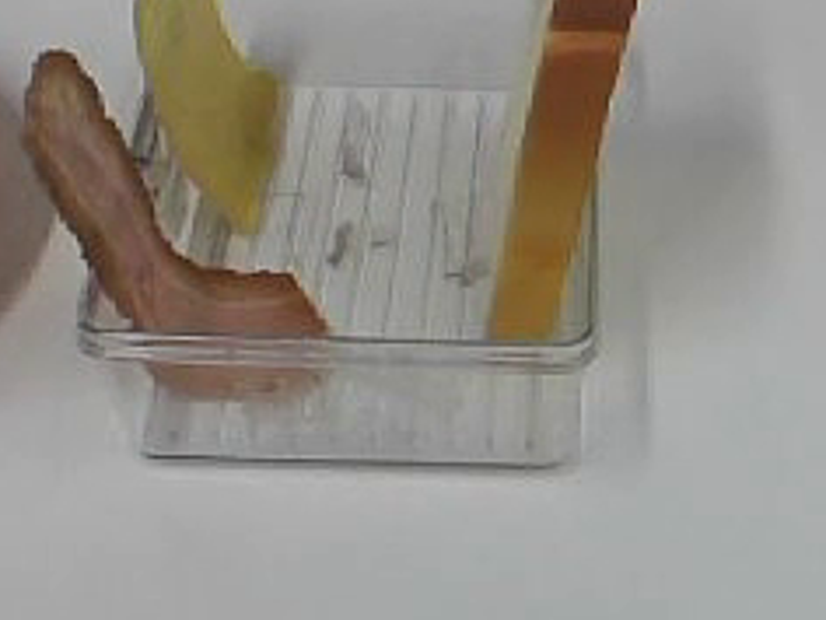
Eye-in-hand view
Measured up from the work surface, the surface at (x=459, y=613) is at 0.0 cm.
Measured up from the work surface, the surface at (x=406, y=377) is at 3.3 cm.
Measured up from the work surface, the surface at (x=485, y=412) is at 2.1 cm.
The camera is 35.0 cm above the work surface.
